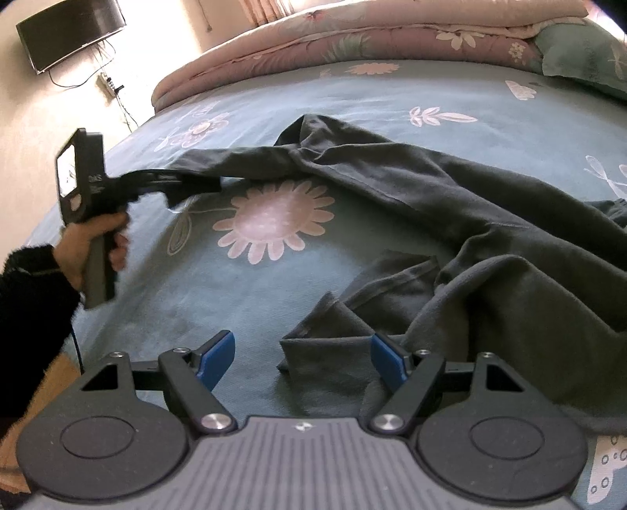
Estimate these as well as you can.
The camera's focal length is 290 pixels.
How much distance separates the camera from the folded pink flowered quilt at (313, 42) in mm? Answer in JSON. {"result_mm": 744}
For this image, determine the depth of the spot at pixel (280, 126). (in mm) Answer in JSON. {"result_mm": 487}
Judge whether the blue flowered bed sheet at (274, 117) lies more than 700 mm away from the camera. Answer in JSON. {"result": false}
